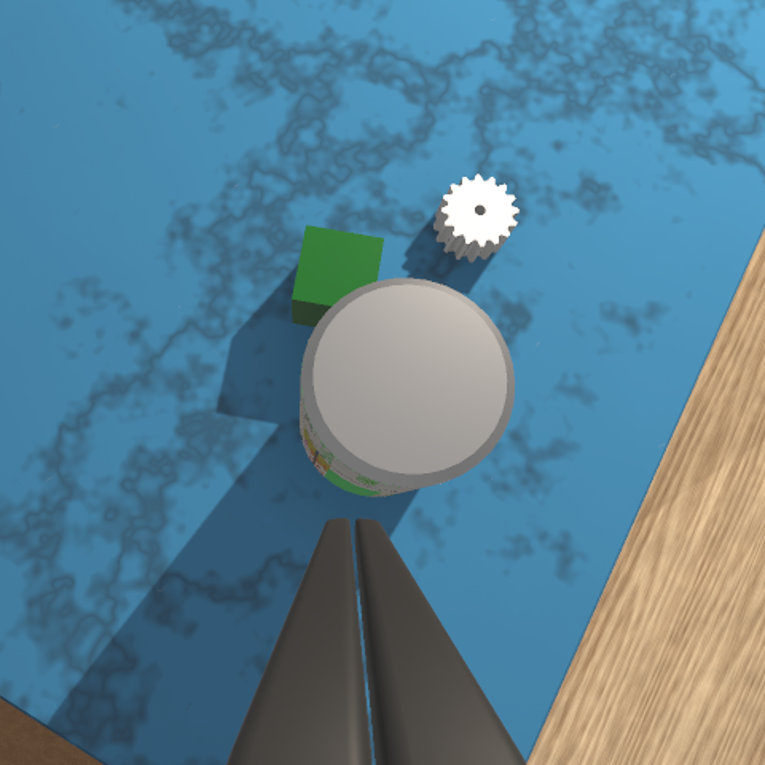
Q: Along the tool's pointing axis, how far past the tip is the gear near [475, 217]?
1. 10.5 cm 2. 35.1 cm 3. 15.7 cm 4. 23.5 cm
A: 4
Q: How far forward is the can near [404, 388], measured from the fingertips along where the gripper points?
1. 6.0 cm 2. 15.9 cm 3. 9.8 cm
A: 3
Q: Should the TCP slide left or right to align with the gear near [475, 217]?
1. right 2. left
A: 1
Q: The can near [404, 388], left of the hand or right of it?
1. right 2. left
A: 1
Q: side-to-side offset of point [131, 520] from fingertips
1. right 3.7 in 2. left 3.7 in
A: 2
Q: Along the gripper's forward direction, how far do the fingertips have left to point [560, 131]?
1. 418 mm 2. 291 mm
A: 2
